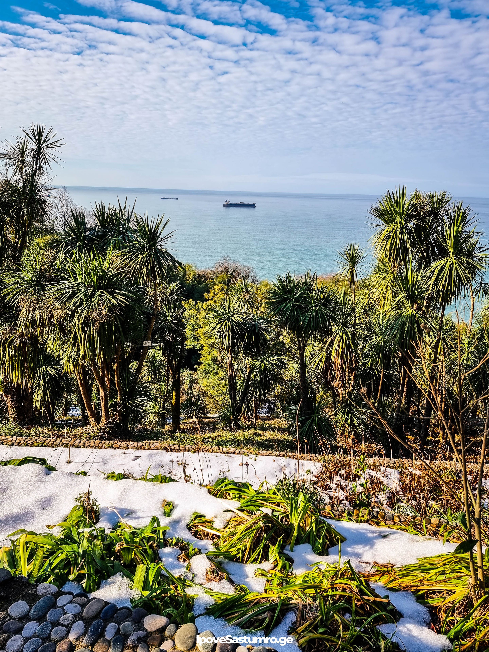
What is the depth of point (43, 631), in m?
2.008
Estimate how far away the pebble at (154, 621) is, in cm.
205.7
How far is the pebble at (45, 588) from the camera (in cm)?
224.4
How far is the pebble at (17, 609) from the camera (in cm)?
210.9
